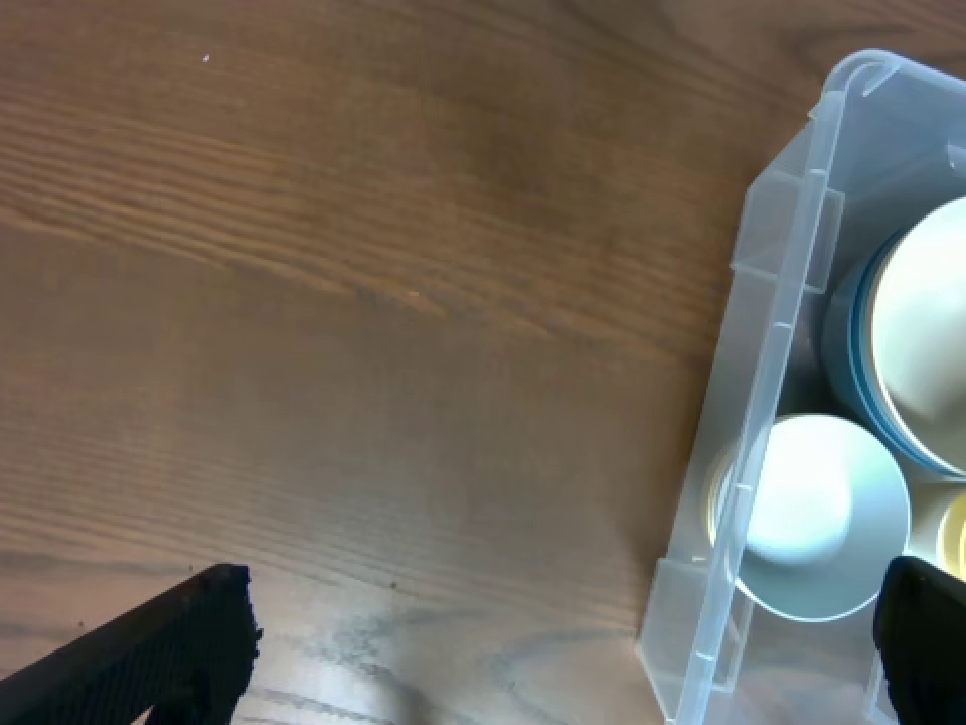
How far forward until the jaws are level with the container at (x=916, y=139) in metres?

0.337 m from the fingertips.

what correction lines the end effector up with the container at (x=916, y=139)? horizontal and vertical
Give it in metres.

Shift it 0.220 m right and 0.022 m up.

